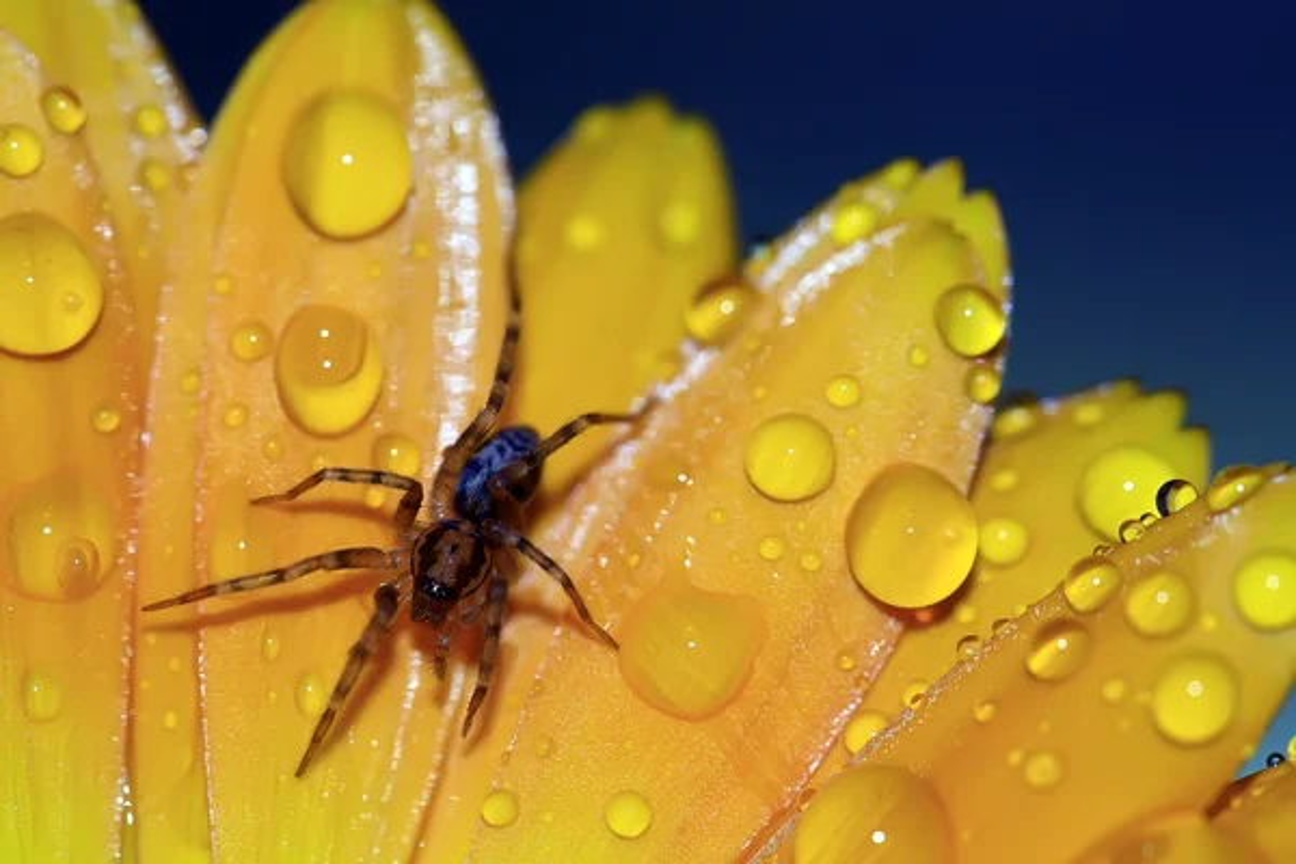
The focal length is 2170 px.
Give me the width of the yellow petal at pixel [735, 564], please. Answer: About 0.7 cm
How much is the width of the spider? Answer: About 0.8 cm
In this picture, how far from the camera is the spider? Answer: About 5.5 cm
